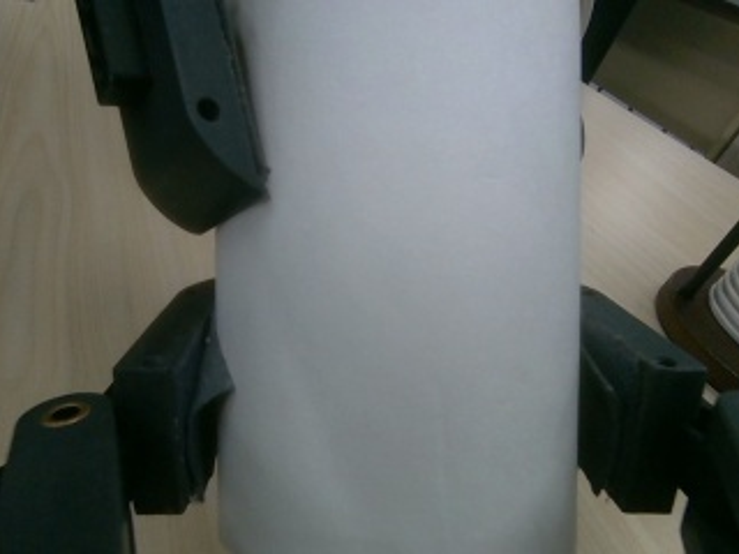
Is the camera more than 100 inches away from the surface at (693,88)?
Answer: No
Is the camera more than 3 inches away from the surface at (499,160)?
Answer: No
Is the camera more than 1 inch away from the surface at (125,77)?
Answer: Yes
